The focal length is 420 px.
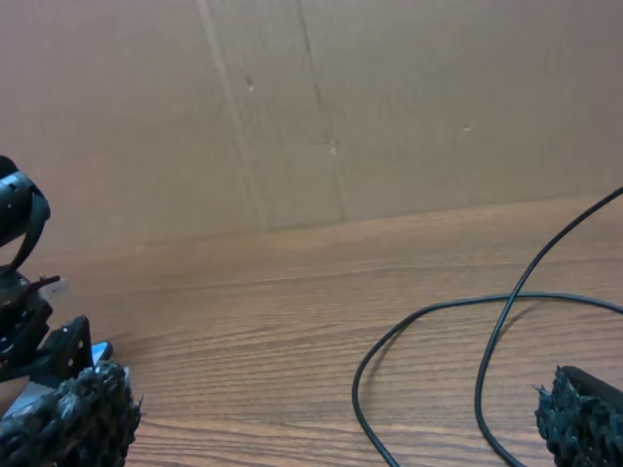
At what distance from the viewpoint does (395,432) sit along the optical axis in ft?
0.98

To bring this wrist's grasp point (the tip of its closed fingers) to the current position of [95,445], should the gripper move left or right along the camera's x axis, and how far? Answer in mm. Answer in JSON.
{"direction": "left", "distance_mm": 50}

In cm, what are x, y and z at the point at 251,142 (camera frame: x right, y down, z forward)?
(-9.0, -13.8, 64.7)

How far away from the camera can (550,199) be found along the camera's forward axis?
1.800 feet

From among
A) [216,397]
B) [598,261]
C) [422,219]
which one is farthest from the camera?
[422,219]

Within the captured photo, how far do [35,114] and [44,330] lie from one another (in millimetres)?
499

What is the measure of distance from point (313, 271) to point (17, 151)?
0.59 m

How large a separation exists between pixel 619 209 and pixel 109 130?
2.453 ft

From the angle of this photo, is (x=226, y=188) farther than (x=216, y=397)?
Yes

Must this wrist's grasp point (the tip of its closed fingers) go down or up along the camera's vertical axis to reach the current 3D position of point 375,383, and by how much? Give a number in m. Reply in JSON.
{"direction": "down", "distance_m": 0.089}

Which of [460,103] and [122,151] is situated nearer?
[460,103]

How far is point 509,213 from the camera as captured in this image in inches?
21.43

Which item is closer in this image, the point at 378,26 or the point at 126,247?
the point at 378,26

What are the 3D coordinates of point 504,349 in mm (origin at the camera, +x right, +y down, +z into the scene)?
(161, 97, 337)

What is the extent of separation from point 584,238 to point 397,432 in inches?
12.54

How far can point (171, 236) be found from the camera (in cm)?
76.3

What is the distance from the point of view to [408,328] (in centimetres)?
39.3

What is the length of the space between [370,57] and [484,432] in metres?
0.46

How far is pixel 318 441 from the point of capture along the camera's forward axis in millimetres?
308

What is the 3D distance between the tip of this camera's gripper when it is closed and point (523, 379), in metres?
0.27

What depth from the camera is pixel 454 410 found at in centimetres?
29.9

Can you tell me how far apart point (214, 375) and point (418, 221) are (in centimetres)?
34.0

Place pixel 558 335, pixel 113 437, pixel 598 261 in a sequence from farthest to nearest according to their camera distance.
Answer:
pixel 598 261, pixel 558 335, pixel 113 437

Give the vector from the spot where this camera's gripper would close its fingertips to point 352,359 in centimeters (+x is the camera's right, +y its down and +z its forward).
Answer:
(2.9, 7.9, 28.1)

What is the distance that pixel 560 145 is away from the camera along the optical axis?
0.52 metres

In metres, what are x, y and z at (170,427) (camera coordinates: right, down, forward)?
(-0.117, 0.163, 0.363)

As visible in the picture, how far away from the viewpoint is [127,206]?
0.76 meters
